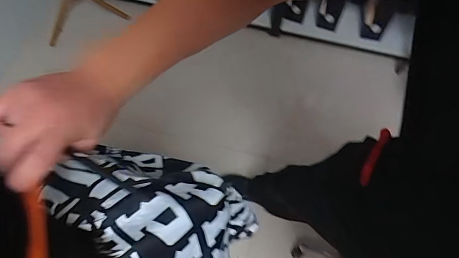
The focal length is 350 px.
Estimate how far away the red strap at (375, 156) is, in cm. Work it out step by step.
Edge pixels: (388, 129), (360, 184)
Actual size ≈ 11.1 cm
Size in the image = sqrt((388 - 360)^2 + (184 - 129)^2) = 62 px
Depth = focal length * actual size / size in the image = 350 * 11.1 / 62 = 62.7 cm
